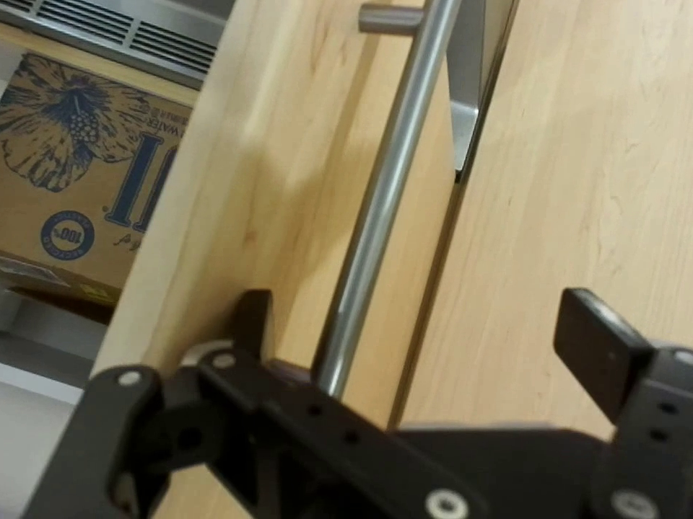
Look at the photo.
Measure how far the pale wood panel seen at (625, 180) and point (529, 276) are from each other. around 14cm
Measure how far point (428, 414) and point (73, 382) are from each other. around 35cm
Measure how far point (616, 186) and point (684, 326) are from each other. around 14cm
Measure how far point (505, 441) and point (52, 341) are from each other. around 73cm
